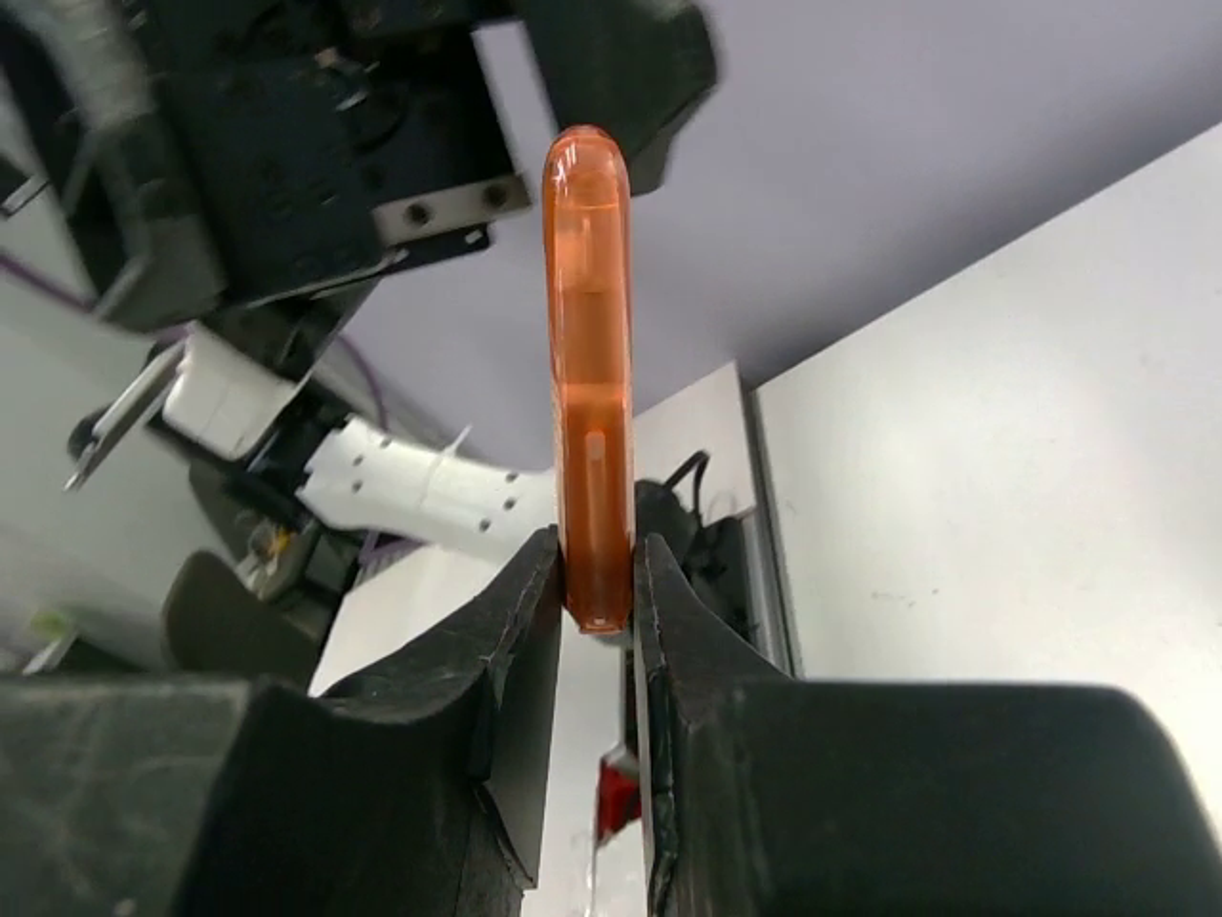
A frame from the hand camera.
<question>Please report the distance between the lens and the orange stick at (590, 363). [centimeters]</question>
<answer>12</answer>
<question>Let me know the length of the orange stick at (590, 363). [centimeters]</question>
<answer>8</answer>
